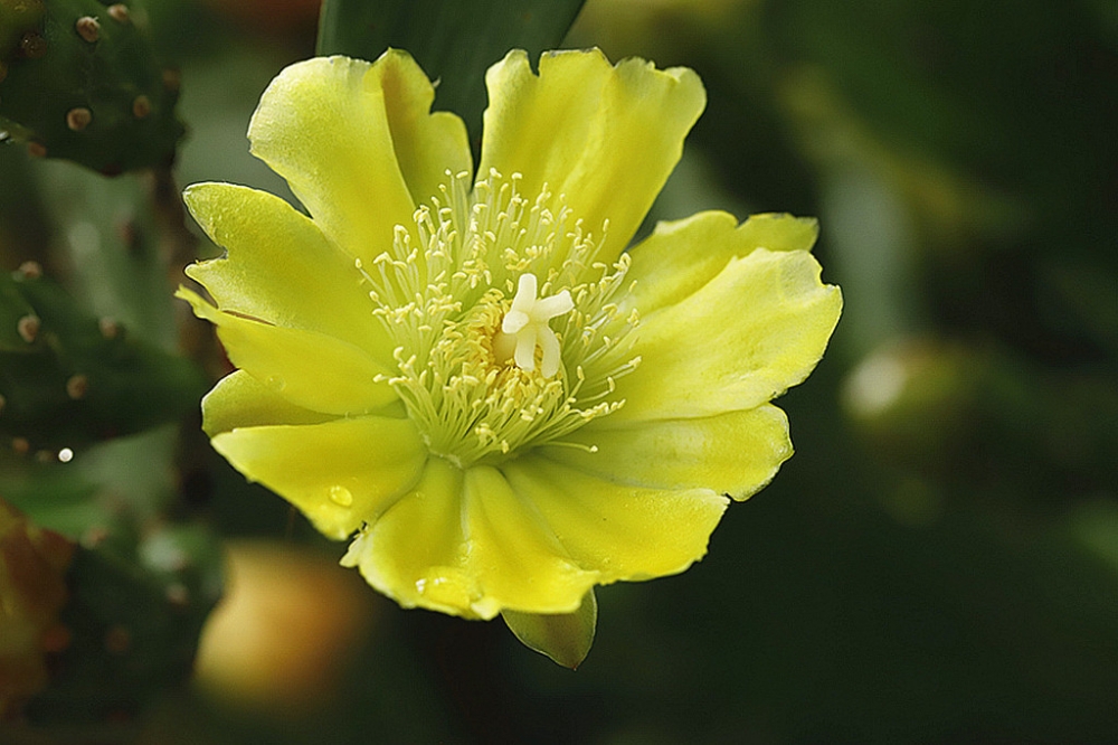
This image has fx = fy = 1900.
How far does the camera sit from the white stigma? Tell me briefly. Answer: Approximately 0.200 meters.
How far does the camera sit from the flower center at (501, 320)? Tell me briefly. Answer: Approximately 0.208 meters.
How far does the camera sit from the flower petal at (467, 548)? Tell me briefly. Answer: Approximately 0.189 meters.
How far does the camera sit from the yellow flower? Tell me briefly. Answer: Approximately 0.206 meters.
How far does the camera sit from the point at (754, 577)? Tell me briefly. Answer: Approximately 0.285 meters.
